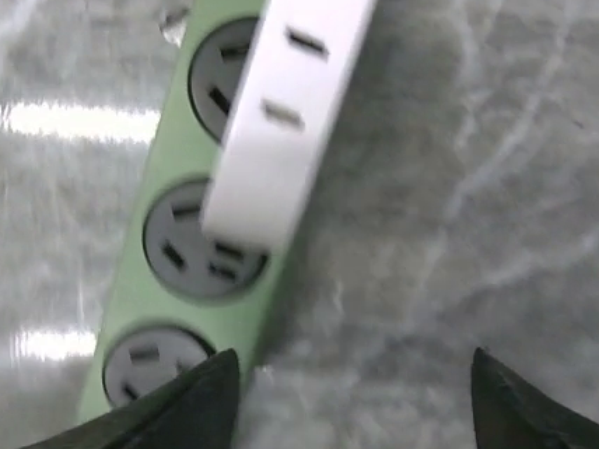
Approaching the white plug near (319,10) to sweep it over to the green power strip: come at it from the right or left, in camera terms? -> right
After swapping the green power strip with the white plug, is the white plug on the right or left side of the green power strip, as seen by the camera? -> left
